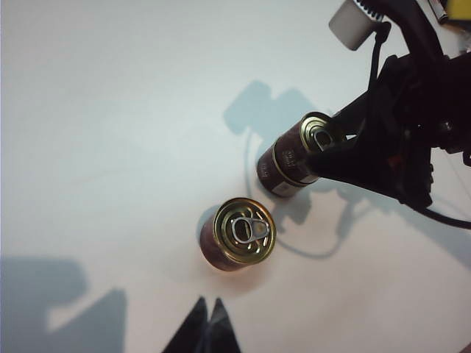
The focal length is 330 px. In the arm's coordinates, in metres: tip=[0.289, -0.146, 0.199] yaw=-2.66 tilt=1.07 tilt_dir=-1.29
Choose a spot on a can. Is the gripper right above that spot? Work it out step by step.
Can: at (238, 235)
Going straight down, the gripper lands at: (141, 345)
Offset right in the image ≈ 0.055 m
Offset up in the image ≈ 0.075 m
Image right, in the arm's axes = (cos(yaw), sin(yaw)) = (cos(-2.66), sin(-2.66)) = (-0.886, -0.463)
Image up, in the arm's axes = (-sin(yaw), cos(yaw)) = (0.463, -0.886)
Move = offset right × image right + offset up × image up = 0.055 × (-0.886, -0.463) + 0.075 × (0.463, -0.886) = (-0.014, -0.092) m
Goal = tip + move = (0.289, -0.146) + (-0.014, -0.092) = (0.275, -0.238) m
Distance to move = √((-0.014)² + (-0.092)²) = 0.093 m
Lined up (within 0.02 m)? 0.093 ≥ 0.02, so no
